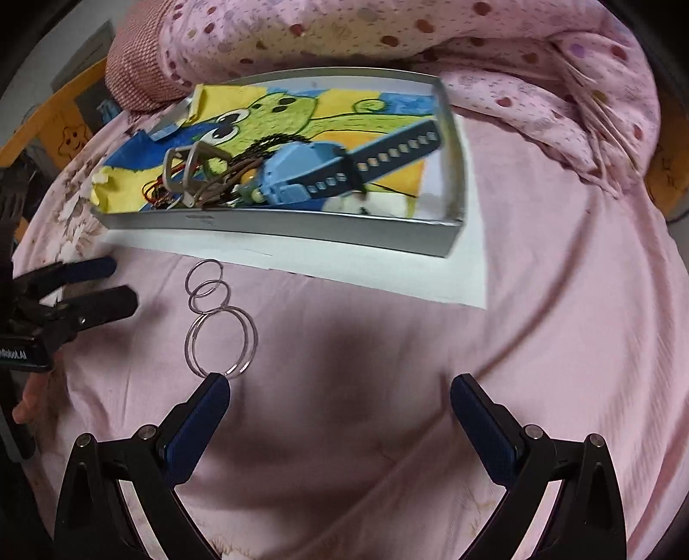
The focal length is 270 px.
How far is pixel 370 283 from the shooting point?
0.496 feet

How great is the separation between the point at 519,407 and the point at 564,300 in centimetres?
7.7

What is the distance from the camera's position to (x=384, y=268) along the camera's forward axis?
15.5 centimetres

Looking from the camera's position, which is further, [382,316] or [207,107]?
[207,107]

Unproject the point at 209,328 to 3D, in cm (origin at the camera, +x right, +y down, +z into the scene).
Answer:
(-7.9, 1.8, 14.5)

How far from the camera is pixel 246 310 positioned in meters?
0.149

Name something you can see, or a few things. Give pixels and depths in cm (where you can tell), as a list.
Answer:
- grey tray (275, 224): 15.4 cm
- blue watch (301, 172)

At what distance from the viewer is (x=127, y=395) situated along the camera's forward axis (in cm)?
12.8

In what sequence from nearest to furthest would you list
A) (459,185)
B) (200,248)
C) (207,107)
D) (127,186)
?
(459,185) < (200,248) < (127,186) < (207,107)

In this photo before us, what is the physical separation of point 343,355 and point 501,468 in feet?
0.304

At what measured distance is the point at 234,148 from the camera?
22.1 centimetres

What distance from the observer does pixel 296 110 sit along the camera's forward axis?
240mm

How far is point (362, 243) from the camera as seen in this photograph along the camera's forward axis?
157 mm

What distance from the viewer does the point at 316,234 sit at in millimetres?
158

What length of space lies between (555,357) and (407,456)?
0.098 metres

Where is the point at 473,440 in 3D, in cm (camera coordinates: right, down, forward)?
(5.0, 5.3, 8.1)

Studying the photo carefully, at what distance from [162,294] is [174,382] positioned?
2.61 inches

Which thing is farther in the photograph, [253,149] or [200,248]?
[253,149]
